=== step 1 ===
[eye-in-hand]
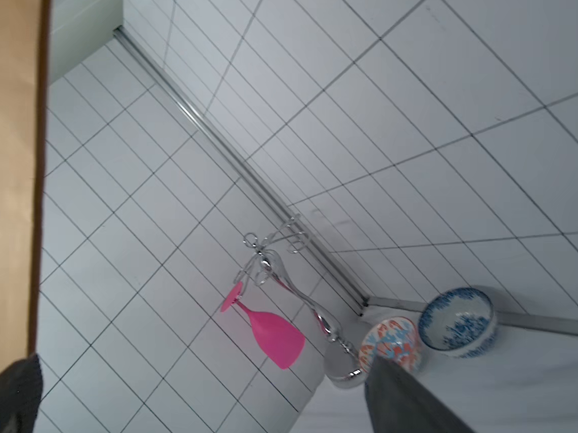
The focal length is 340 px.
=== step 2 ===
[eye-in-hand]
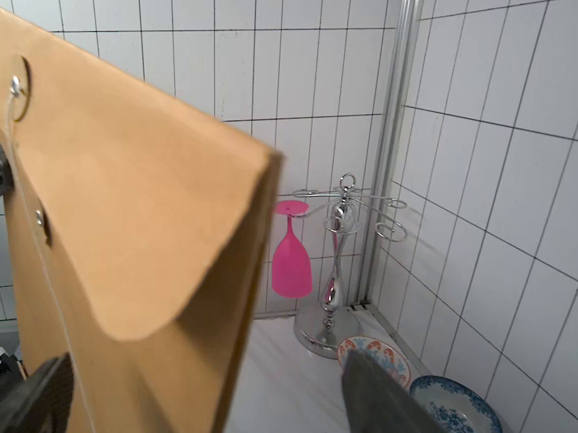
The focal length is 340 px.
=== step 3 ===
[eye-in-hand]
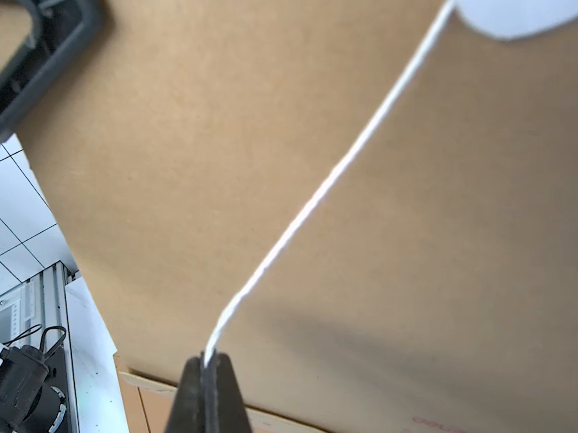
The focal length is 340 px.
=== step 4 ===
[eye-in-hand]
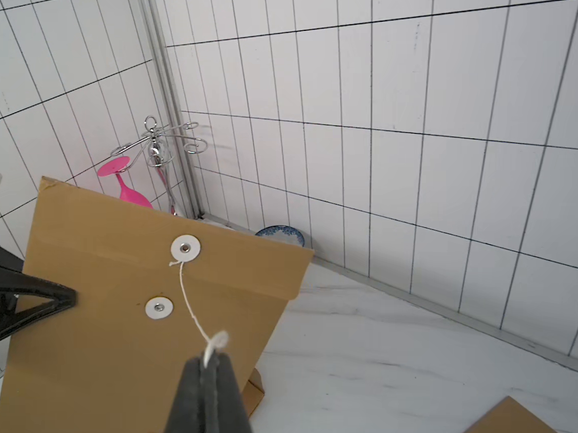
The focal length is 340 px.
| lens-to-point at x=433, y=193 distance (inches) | 23.8 |
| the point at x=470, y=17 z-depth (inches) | 18.2 |
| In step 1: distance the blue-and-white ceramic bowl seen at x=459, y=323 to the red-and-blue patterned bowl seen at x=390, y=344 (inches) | 5.2 |
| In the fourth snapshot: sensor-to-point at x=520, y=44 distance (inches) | 17.8 |
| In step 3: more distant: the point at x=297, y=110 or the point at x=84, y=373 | point at x=84, y=373 |
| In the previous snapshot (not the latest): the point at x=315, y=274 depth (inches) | 4.2 |
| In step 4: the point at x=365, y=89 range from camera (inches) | 22.6 |
